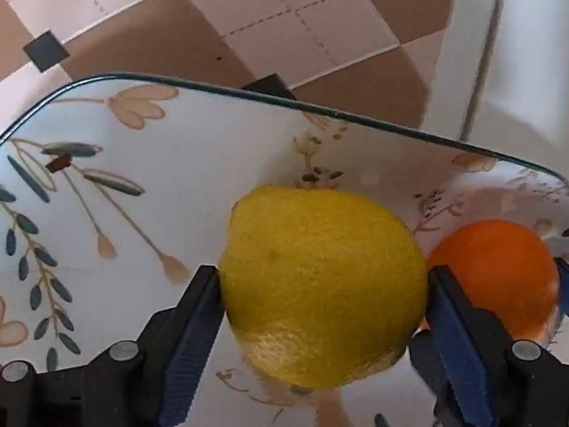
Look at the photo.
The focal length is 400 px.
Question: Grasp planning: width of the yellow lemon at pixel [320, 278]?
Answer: 6 cm

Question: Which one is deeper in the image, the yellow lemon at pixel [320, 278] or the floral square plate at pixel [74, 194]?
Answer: The floral square plate

